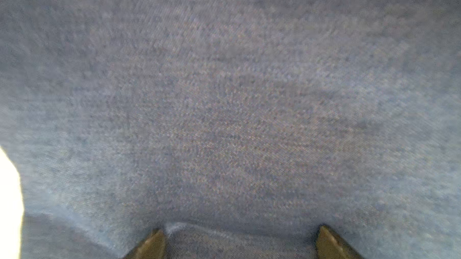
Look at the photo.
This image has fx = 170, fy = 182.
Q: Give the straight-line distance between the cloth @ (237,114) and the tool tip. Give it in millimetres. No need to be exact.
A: Around 63 mm, I'd say.
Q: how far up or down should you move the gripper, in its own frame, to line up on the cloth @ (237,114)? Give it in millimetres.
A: Move 59 mm up.
